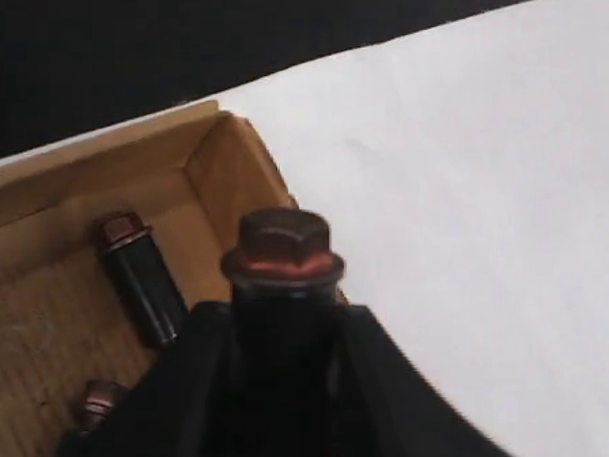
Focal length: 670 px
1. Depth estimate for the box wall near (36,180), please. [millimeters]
It's roughly 196 mm from the lens.
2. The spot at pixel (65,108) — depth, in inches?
That's 9.7 in.
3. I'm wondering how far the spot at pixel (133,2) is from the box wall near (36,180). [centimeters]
Just about 11.5 cm.
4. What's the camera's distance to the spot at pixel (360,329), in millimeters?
Maybe 106 mm.
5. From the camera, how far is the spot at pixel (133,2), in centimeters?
27.6 cm or so.
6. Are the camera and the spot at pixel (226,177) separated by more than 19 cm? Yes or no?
yes
